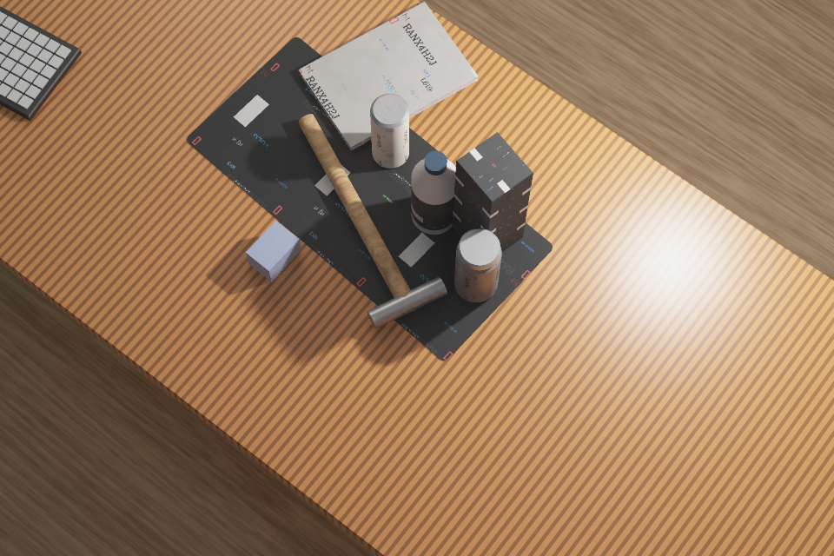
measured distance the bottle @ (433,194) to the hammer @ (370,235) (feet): 0.4
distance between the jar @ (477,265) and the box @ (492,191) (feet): 0.4
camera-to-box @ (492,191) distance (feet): 6.7
